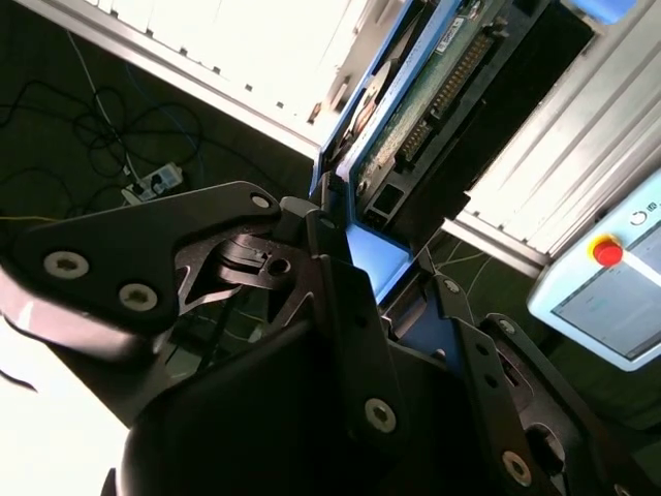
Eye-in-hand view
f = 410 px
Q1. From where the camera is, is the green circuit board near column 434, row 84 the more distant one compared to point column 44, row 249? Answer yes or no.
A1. yes

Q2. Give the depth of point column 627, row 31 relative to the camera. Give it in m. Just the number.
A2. 0.409

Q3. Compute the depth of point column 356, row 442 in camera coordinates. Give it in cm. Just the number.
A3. 6.1

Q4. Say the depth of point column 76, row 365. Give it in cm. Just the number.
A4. 6.4

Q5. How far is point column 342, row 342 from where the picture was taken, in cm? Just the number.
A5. 7.7

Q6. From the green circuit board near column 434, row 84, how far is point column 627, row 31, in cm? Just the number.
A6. 43.0

